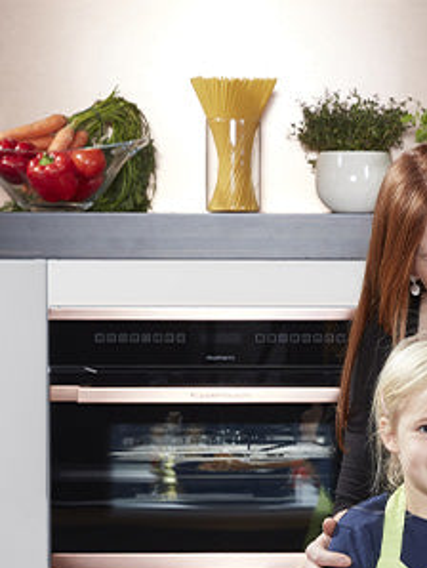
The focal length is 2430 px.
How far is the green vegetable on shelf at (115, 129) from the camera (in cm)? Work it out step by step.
Opposite edges: (113, 90), (143, 212)
Actual span ≈ 23.0 cm
Span in pixels = √((143 - 113)² + (212 - 90)²) = 126 px
Distance from the camera = focal length · actual span / span in pixels = 2430 · 23.0 / 126 = 443.6 cm
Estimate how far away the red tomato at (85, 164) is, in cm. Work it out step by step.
Opposite edges: (72, 162), (106, 162)
Actual span ≈ 6.0 cm
Span in pixels = 106 - 72 = 34 px
Distance from the camera = focal length · actual span / span in pixels = 2430 · 6.0 / 34 = 428.8 cm
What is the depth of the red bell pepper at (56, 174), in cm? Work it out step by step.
Opposite edges: (27, 180), (79, 180)
Actual span ≈ 8.9 cm
Span in pixels = 79 - 27 = 52 px
Distance from the camera = focal length · actual span / span in pixels = 2430 · 8.9 / 52 = 415.9 cm
